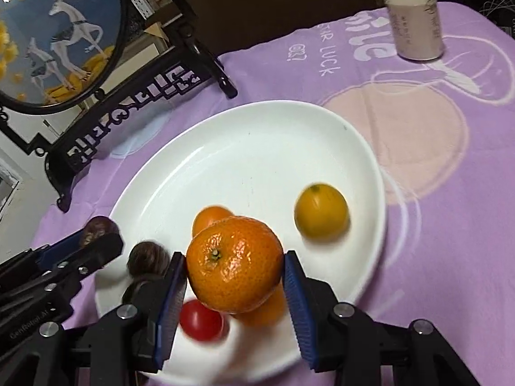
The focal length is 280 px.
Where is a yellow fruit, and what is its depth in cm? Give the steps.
Position in the image: (320, 209)
Edges: (321, 183), (321, 241)
Size in pixels = 241 - 183 = 58 px
Physical size ≈ 3.5 cm
Depth = focal length · physical size / size in pixels = 280 · 3.5 / 58 = 16.9 cm
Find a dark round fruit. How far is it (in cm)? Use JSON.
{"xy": [149, 257], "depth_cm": 21.7}
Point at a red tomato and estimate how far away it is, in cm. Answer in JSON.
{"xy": [201, 324], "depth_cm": 15.6}
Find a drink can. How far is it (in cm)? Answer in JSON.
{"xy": [410, 1], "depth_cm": 19.6}
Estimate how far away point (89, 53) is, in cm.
35.3
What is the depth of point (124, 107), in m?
0.438
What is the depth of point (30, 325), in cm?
9.4
